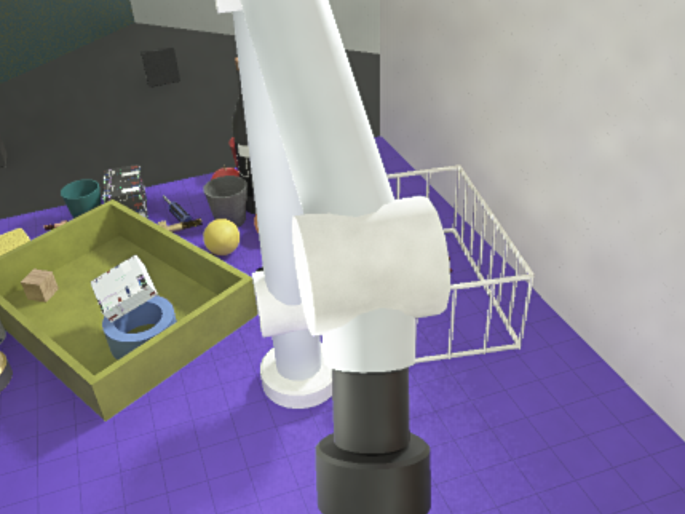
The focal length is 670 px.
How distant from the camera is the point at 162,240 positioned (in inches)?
46.48

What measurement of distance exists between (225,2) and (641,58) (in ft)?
1.649

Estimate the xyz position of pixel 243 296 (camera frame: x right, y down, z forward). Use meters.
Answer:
(-0.157, 0.062, 1.048)

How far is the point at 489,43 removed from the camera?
1086 mm

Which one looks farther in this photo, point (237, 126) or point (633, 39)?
point (237, 126)

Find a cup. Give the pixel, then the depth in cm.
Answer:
[79,190], 132.7 cm

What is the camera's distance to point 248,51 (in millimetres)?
588

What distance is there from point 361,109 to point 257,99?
15.6 cm

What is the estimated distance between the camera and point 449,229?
4.141ft

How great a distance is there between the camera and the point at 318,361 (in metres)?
0.926

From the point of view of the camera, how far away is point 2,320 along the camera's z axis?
1062mm

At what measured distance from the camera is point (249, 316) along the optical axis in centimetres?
108.0

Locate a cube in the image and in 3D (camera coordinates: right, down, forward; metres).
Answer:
[39,284], at (-0.519, 0.047, 1.112)

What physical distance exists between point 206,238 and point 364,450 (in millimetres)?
798

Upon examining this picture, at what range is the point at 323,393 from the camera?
0.922 m

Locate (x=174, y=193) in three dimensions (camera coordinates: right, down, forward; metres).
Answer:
(-0.361, -0.135, 1.427)

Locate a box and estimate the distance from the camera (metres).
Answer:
(126, 189), 1.297 metres

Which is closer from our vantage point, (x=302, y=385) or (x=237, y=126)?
(x=302, y=385)

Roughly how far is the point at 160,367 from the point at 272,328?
22.4cm
